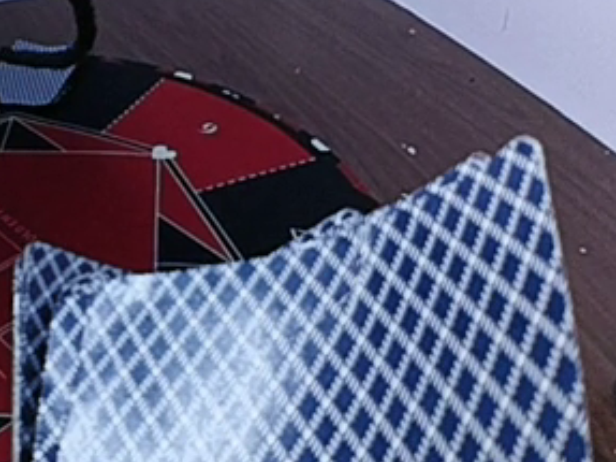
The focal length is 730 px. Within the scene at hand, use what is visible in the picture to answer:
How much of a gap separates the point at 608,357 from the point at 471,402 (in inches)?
13.95

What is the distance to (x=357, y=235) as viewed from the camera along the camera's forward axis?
8.3 centimetres

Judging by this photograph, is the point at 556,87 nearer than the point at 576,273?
No

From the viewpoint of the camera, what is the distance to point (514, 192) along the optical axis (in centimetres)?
7.2

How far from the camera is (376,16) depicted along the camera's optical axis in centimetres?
68.8

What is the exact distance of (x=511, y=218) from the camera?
0.233 feet

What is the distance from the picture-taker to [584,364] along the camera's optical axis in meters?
0.380

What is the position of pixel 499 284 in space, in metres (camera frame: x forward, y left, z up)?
(0.070, -0.019, -0.005)

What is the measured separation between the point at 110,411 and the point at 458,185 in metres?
0.047

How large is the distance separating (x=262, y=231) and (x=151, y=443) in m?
0.337

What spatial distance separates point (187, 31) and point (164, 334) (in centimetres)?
56.3

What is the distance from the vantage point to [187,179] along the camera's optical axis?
1.445 ft

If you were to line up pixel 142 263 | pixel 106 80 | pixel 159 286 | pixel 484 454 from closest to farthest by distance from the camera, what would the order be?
pixel 484 454
pixel 159 286
pixel 142 263
pixel 106 80

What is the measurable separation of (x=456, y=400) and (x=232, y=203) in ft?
1.205

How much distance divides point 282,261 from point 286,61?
519 mm

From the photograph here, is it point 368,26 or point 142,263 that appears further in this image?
point 368,26

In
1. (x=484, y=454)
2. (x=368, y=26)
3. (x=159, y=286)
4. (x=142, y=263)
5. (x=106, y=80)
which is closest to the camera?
(x=484, y=454)

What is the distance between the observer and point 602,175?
530 millimetres

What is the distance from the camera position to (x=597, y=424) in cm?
34.6

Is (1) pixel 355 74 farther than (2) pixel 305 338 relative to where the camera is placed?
Yes

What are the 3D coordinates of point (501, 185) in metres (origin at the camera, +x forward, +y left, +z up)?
(0.073, -0.020, 0.005)

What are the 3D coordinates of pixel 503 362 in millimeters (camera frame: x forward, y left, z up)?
(66, -18, -12)

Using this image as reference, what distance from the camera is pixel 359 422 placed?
7.1cm
